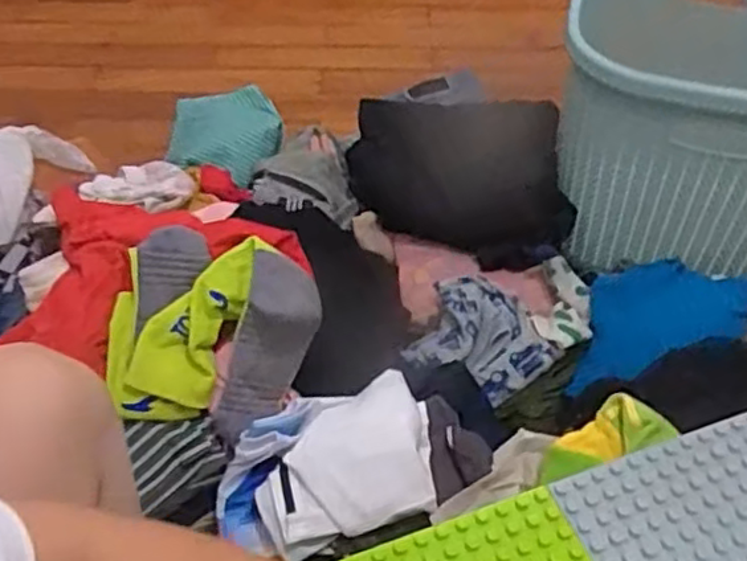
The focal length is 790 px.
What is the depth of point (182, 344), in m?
0.789
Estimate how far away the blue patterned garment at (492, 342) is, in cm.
96.8
